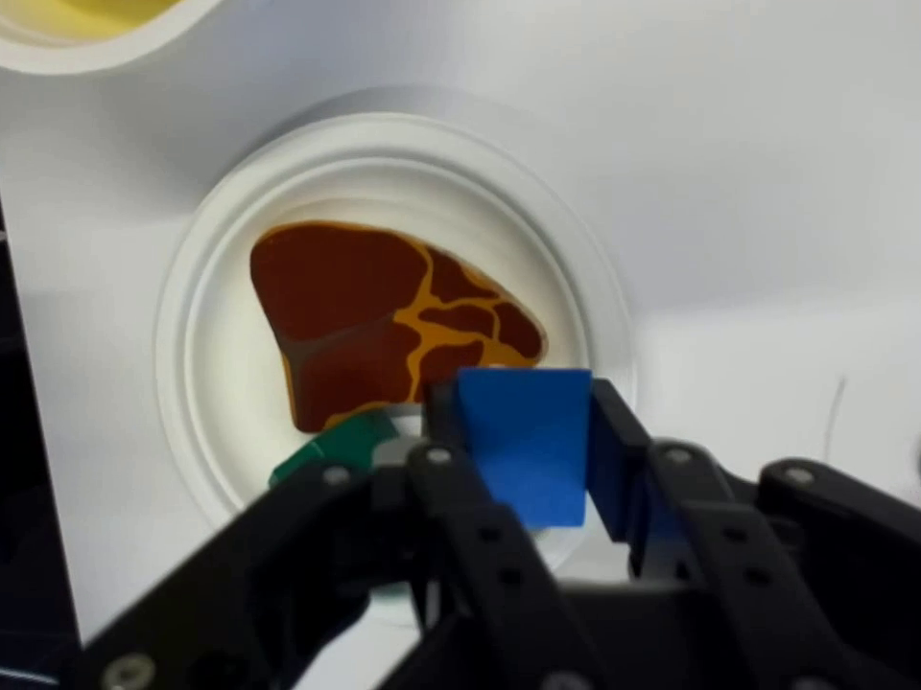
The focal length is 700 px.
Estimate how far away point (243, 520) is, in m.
0.107
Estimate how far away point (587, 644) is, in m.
0.076
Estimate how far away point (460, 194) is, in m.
0.202
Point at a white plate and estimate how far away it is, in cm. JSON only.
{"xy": [224, 330], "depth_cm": 23.2}
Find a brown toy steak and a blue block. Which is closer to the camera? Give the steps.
Brown toy steak: pixel (353, 311), depth ≈ 20.9 cm
Blue block: pixel (531, 454), depth ≈ 15.5 cm
Compare the depths: 15.5 < 20.9
Closer to the camera: blue block
